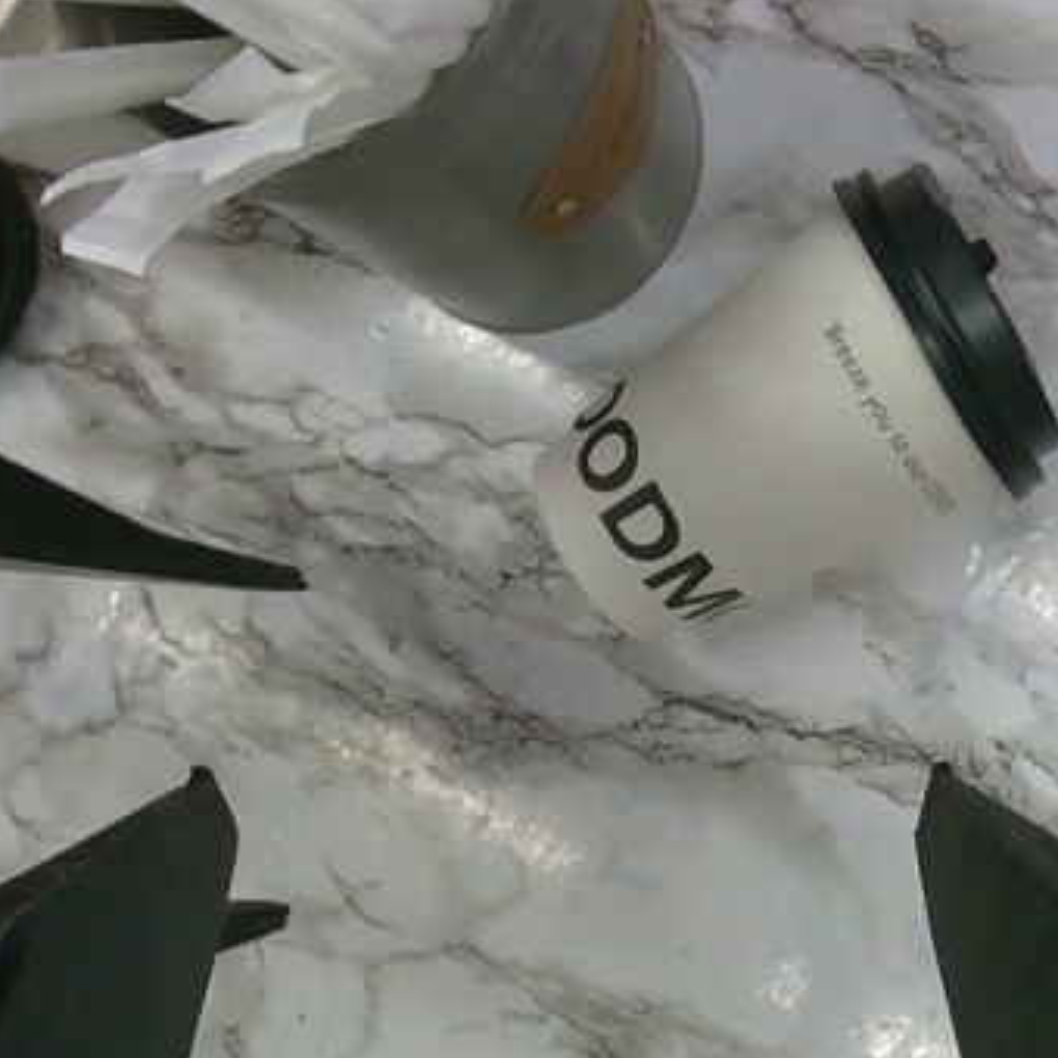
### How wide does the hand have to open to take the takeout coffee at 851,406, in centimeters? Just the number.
7.0

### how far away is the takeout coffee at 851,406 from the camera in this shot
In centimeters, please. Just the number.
27.5

